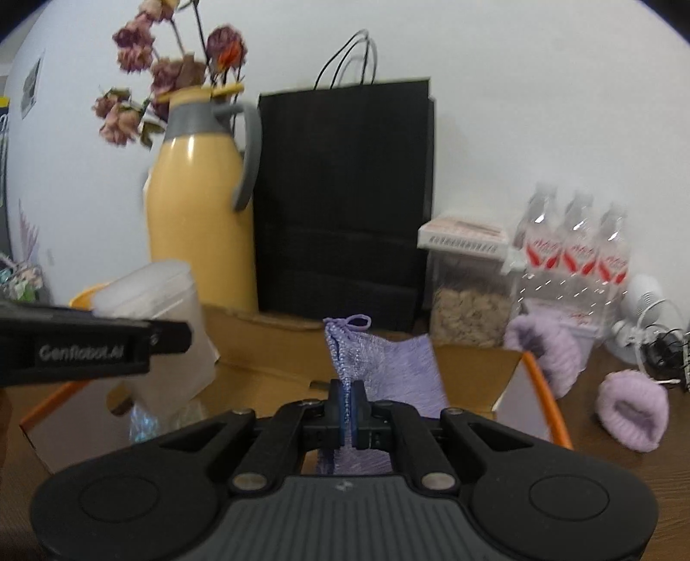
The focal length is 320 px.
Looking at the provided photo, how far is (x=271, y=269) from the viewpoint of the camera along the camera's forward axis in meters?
0.46

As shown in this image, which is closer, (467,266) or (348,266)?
(467,266)

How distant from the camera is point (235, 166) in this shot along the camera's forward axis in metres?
0.32

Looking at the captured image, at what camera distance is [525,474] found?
0.05m

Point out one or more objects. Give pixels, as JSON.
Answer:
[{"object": "purple fuzzy cloth", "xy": [388, 367]}]

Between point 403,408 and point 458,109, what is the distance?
459 mm

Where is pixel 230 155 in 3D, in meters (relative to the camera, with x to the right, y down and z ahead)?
(-0.131, -0.178, 0.319)

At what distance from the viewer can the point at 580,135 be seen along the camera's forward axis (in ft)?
1.06

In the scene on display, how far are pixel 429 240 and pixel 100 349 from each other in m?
0.30

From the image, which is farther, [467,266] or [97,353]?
[467,266]

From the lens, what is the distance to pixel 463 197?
434 millimetres

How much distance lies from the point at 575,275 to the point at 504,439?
414 millimetres

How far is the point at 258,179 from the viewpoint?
426mm

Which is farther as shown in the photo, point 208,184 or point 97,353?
point 208,184

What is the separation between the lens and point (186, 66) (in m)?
0.29

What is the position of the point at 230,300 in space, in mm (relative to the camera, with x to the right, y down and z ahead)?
(-137, -14, 365)

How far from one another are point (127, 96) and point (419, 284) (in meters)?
0.62

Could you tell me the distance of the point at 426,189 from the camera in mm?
346
